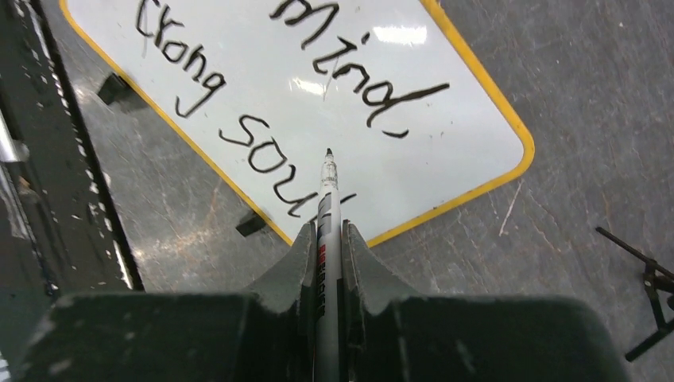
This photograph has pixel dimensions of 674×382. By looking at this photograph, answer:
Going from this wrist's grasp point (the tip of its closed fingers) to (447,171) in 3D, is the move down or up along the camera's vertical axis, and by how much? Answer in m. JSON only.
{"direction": "up", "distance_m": 0.030}

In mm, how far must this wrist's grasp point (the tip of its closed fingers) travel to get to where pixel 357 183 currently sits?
107

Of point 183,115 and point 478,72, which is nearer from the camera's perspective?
point 478,72

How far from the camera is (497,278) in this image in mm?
391

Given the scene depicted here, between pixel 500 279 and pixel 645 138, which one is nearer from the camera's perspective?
pixel 500 279

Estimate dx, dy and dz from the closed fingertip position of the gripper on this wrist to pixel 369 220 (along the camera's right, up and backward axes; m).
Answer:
(0.028, -0.006, -0.119)

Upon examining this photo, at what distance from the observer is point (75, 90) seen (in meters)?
0.29

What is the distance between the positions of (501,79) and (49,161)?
1.448 feet

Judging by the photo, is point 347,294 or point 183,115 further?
point 183,115

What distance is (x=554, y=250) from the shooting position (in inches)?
15.93

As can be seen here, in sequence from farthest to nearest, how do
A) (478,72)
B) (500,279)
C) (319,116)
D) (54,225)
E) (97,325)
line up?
(500,279) > (54,225) > (319,116) > (478,72) > (97,325)

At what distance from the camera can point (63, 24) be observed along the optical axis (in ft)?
0.92

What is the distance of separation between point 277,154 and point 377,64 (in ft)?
0.34

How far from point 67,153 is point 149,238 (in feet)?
0.32

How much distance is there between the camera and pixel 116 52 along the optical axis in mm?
262

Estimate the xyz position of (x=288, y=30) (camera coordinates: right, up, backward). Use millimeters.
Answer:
(-28, 98, -209)

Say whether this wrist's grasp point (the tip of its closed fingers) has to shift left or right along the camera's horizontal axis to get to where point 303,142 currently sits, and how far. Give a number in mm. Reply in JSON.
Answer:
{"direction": "left", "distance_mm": 22}

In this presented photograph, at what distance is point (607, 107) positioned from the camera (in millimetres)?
403

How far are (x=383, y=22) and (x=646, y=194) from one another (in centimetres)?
44.6

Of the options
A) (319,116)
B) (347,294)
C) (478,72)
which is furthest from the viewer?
(319,116)

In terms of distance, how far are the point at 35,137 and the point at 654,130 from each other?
65.9 centimetres

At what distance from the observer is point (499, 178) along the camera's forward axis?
0.702 ft

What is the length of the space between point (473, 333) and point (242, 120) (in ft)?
0.82

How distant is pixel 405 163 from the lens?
0.758 ft

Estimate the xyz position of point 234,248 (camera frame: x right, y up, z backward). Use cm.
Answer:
(-9.6, -5.4, -32.7)

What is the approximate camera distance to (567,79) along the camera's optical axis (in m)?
0.39

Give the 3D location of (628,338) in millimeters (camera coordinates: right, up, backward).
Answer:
(380, -190, -443)
